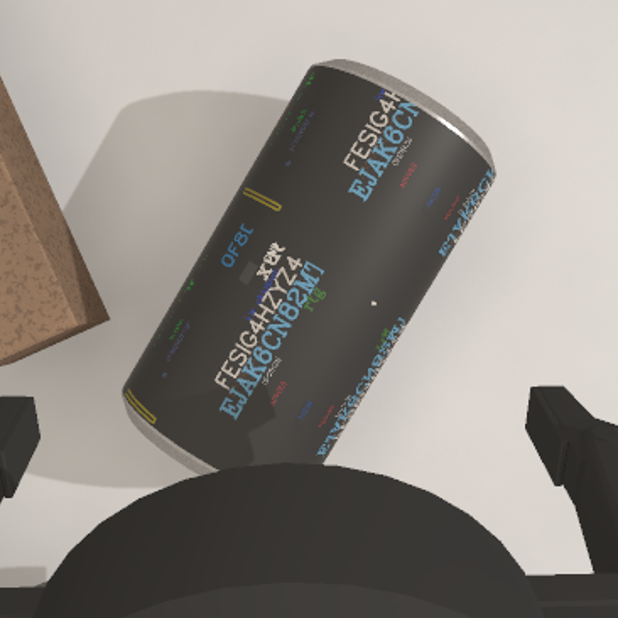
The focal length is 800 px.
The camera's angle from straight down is 2°.
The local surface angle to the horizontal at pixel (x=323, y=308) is 13°.
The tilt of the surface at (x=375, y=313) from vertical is 50°.
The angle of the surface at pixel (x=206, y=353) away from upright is 65°.
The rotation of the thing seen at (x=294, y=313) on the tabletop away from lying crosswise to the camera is 59°.
